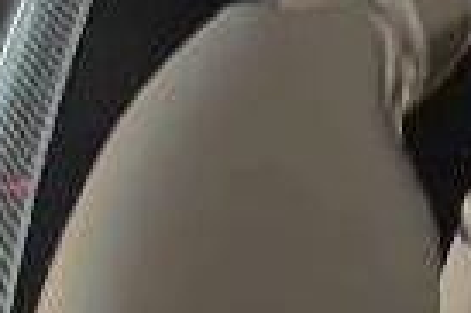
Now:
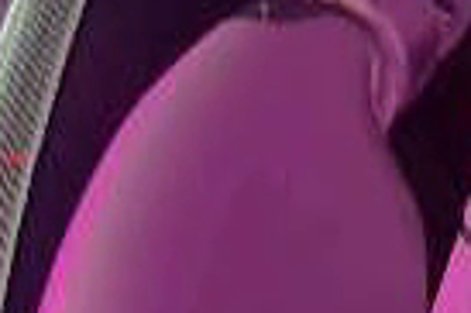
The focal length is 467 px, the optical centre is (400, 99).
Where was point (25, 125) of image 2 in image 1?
[25, 153]
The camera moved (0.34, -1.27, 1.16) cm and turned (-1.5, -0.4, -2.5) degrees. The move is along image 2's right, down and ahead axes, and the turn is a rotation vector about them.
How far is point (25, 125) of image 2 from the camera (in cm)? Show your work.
Same point in image 1: (25, 153)
Lens distortion: too large to triangulate
Depth by eye ≈ 126.2 cm
